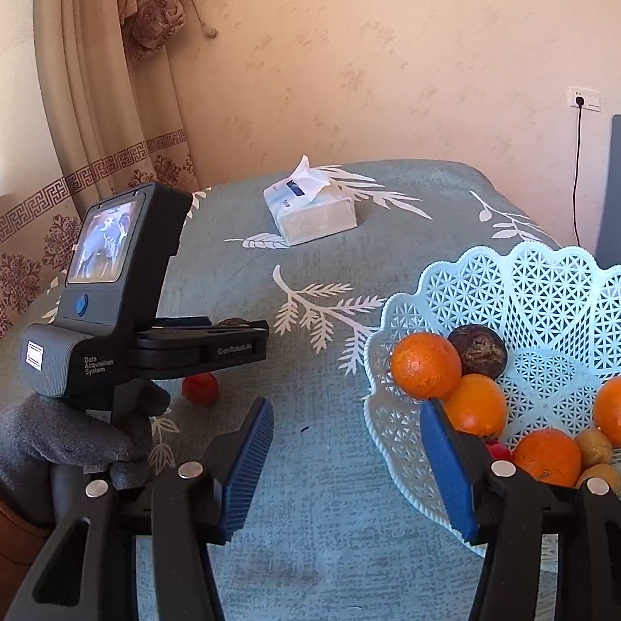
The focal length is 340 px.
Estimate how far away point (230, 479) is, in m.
0.074
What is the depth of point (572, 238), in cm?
123.7
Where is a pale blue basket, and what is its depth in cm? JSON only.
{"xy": [575, 324], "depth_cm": 20.7}
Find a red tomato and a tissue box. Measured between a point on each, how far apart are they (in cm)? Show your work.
Red tomato: pixel (201, 388), depth ≈ 22.1 cm
Tissue box: pixel (330, 211), depth ≈ 38.3 cm
Offset across the image ≈ 19.8 cm
Depth offset = 38.3 - 22.1 = 16.2 cm
Total distance = √(offset across the image² + depth offset²) = √(19.8² + 16.2²) = 25.6 cm
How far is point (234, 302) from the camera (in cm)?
32.5
